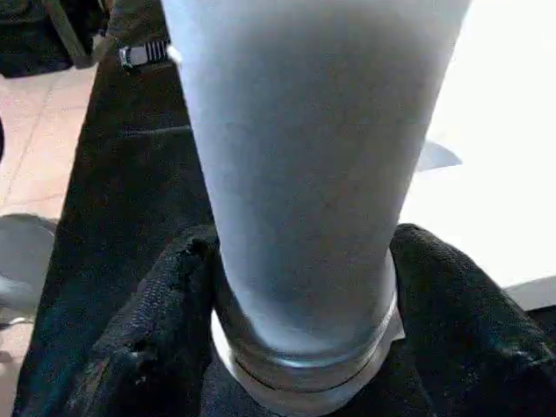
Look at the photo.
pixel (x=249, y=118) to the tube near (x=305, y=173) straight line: 0.013 metres
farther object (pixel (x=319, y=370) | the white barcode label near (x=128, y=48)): No white barcode label visible
